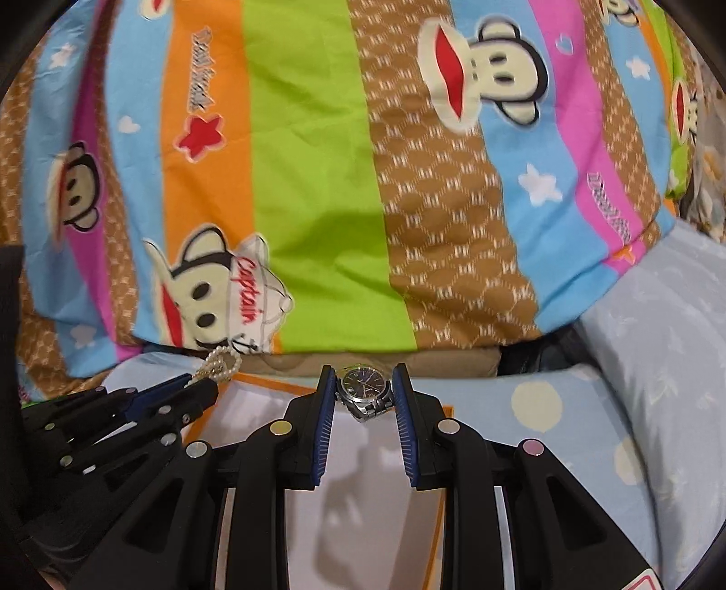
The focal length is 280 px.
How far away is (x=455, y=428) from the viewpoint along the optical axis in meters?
0.075

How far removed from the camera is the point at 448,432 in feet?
0.242

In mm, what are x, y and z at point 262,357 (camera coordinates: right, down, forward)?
(-123, 63, 320)

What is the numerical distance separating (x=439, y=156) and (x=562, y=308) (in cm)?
21.8

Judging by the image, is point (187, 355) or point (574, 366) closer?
point (574, 366)

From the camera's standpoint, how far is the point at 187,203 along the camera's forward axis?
28.9 centimetres

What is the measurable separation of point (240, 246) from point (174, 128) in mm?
205

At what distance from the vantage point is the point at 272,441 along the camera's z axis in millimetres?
71

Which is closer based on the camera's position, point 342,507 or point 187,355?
point 342,507

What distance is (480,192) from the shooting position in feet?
0.917

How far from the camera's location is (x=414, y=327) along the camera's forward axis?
31.1 cm

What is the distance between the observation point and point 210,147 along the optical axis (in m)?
0.279

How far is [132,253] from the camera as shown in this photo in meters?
0.331

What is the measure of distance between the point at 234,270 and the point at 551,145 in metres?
0.458

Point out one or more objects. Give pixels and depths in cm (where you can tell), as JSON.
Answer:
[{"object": "pale blue pillow", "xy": [658, 363]}, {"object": "dark dial", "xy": [365, 390], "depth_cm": 12.2}, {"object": "pearls", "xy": [222, 363]}]

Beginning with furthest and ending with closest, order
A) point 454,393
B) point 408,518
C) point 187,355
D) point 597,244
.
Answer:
point 187,355 → point 597,244 → point 454,393 → point 408,518

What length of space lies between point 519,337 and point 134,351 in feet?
1.911

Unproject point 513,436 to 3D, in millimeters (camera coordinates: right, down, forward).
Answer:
(122, 107, 188)
